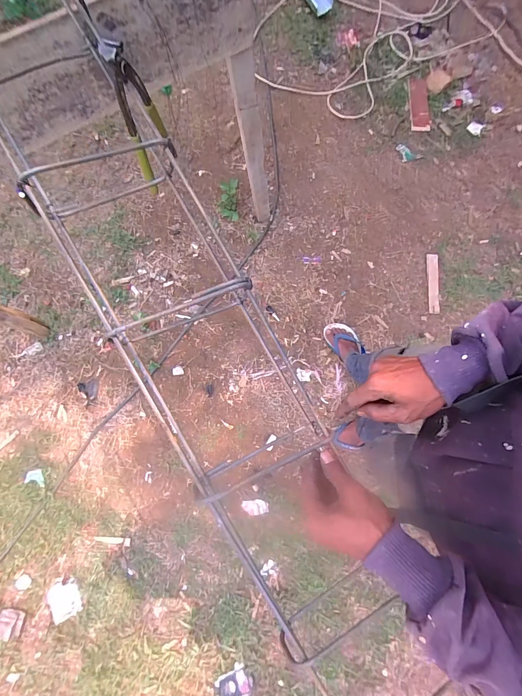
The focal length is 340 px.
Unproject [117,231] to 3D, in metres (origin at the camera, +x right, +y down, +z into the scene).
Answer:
(-0.587, -0.473, 1.380)

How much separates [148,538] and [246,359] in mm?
713

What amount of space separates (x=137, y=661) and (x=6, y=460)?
32.78 inches

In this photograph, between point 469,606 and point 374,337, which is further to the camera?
point 374,337

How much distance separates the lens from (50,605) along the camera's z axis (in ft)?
3.777

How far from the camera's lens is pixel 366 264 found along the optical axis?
1353 mm

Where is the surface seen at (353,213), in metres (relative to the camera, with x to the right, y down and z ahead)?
(0.380, -0.550, 1.389)

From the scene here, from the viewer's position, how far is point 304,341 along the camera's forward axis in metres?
1.298

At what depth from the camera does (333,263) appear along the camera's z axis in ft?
4.428

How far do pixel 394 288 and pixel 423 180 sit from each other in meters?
0.511

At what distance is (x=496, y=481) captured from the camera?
341 millimetres

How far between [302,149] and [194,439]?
1261 mm

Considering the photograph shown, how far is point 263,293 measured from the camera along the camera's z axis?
4.331ft

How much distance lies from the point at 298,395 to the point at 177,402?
0.446 metres

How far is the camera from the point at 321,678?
1.100 metres

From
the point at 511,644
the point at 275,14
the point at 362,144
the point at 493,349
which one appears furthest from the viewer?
the point at 275,14

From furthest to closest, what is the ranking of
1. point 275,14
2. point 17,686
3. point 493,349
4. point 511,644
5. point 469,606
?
point 275,14
point 17,686
point 493,349
point 469,606
point 511,644

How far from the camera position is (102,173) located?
4.736 feet

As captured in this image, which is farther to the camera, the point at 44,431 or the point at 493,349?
the point at 44,431

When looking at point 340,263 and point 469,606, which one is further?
point 340,263

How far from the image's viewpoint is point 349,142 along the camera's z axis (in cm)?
147.1

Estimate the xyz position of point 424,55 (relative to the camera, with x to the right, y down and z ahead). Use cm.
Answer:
(75.4, -135.0, 156.2)

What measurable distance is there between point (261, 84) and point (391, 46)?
649mm
